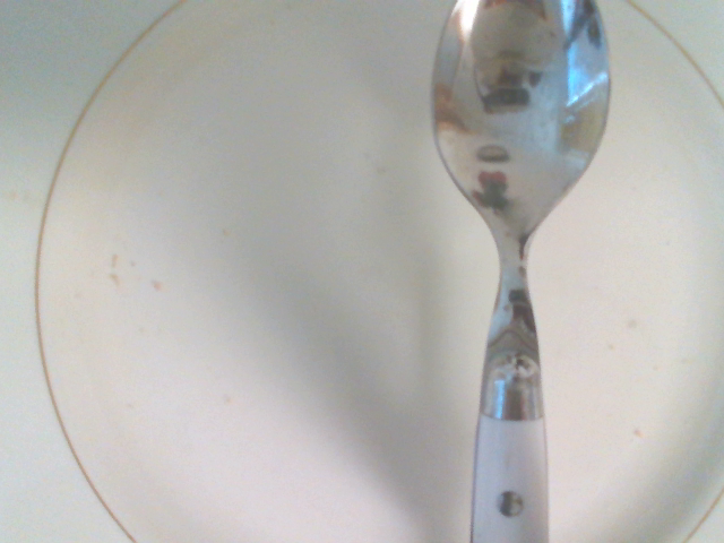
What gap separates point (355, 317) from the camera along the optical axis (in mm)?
172

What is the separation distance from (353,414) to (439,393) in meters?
0.02

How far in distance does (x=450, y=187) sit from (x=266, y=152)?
47 mm

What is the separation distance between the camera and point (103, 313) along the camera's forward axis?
0.558 feet

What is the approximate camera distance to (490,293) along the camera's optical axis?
17.1cm

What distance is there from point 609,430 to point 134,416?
0.12m

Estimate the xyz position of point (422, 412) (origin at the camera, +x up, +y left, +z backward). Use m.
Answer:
(-0.037, -0.015, -0.171)

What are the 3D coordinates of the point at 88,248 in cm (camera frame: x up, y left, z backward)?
(0.4, 6.8, -17.1)

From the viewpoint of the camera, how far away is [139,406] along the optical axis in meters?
0.17

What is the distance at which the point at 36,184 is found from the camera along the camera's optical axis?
17.0 centimetres

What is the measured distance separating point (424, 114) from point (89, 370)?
104 millimetres

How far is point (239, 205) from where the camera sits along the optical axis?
0.17 m

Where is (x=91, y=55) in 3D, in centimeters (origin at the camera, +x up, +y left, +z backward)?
(5.1, 6.7, -17.0)

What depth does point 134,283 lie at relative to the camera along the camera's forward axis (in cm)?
17.1

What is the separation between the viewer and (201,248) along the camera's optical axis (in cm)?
17.2

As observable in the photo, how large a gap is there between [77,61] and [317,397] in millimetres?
102

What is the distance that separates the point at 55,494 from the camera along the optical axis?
16.6 centimetres

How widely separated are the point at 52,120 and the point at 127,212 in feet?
0.09
